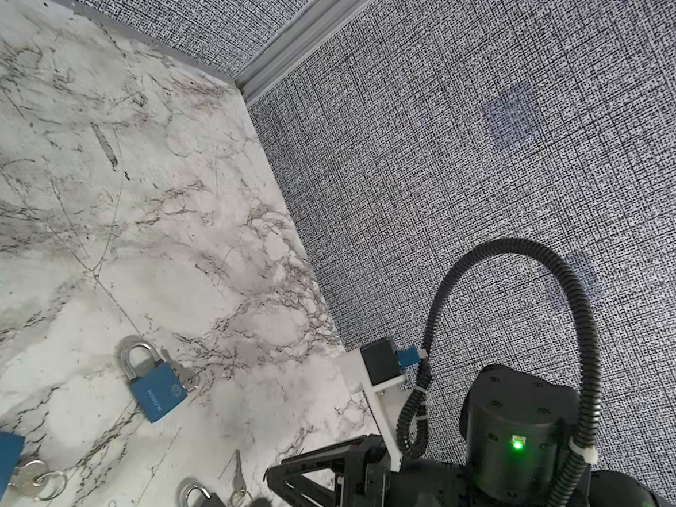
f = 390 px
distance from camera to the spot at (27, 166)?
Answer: 31.5 centimeters
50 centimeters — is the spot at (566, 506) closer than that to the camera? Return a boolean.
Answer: True
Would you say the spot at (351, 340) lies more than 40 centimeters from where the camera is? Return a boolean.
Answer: True
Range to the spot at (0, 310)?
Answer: 25.6 centimeters
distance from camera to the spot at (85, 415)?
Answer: 26.9 centimeters
